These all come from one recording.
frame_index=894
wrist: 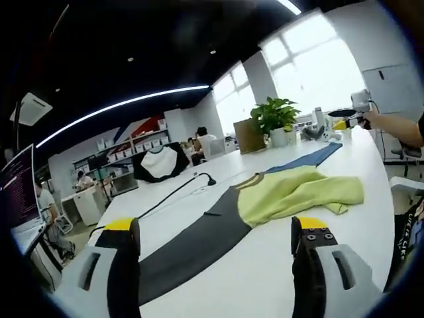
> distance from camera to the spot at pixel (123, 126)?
The depth is 4.35 meters.
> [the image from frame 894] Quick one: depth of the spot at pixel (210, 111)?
Around 4.83 meters.
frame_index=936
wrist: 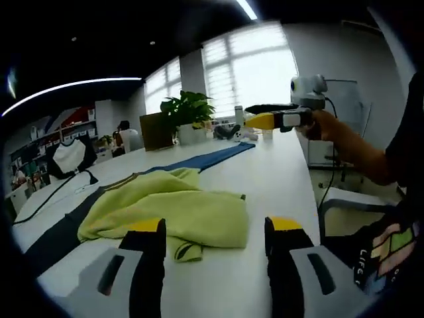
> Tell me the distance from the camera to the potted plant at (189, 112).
Roughly 0.83 meters.
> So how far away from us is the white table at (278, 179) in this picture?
The white table at (278, 179) sits about 0.25 meters away.
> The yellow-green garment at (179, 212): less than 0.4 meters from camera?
Yes
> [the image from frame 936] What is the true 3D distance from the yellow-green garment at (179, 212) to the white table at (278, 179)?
approx 0.19 meters
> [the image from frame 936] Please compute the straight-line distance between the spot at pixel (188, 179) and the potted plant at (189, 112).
About 0.63 meters apart.
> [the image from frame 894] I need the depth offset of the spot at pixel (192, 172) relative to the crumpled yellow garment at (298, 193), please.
0.66 meters farther.
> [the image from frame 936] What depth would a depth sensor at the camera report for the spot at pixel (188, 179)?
It's roughly 0.30 meters from the lens.
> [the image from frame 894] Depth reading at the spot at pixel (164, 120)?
The spot at pixel (164, 120) sits about 4.88 meters away.
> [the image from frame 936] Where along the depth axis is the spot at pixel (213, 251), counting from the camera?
Approximately 0.12 meters.
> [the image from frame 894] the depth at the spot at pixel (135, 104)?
It's roughly 3.80 meters from the lens.
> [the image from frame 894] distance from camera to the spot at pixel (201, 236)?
Estimated at 0.24 meters.
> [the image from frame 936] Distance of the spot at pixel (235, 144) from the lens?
0.64 meters.
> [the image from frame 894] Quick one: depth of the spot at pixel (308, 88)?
Close to 1.82 meters.
